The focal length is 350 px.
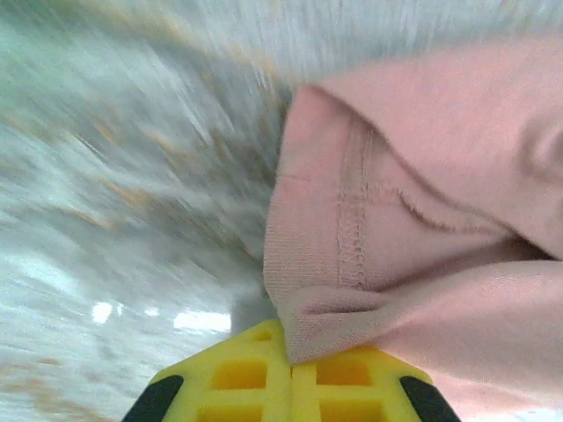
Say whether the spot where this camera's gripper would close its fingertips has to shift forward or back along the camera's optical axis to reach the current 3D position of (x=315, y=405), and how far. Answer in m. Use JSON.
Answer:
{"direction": "back", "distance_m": 0.038}

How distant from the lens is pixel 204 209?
105 millimetres

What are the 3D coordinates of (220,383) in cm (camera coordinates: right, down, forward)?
(-1.3, 3.4, 6.8)

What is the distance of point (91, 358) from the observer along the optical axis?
0.112m

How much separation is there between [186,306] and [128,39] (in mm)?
80

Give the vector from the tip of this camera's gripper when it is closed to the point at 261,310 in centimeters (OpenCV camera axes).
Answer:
(-0.9, -0.2, 2.3)

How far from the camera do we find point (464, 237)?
11.2cm

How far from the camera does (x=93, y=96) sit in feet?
0.304

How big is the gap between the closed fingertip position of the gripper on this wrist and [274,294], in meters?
0.013

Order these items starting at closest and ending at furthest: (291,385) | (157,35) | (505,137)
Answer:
1. (291,385)
2. (157,35)
3. (505,137)

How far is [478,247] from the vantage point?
11.2cm

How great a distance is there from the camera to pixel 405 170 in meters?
0.108

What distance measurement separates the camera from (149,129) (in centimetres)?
9.7

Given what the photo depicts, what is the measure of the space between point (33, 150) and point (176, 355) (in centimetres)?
7.6

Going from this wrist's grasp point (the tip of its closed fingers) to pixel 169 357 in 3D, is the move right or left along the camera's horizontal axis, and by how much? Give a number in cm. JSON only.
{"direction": "left", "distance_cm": 4.1}

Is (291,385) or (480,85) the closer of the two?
(291,385)

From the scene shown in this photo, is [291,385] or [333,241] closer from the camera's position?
[291,385]

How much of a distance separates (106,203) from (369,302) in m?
0.080

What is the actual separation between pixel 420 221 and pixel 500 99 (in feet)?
0.152

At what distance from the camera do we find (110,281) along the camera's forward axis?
0.106 m

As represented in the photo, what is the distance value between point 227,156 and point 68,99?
0.147 feet

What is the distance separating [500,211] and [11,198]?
149 mm

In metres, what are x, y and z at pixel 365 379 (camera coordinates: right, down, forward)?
(0.016, 0.033, 0.067)

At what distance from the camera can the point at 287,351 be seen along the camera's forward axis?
72 mm

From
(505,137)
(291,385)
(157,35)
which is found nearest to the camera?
(291,385)

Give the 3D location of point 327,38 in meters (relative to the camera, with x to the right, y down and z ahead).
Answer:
(0.012, -0.049, 0.098)
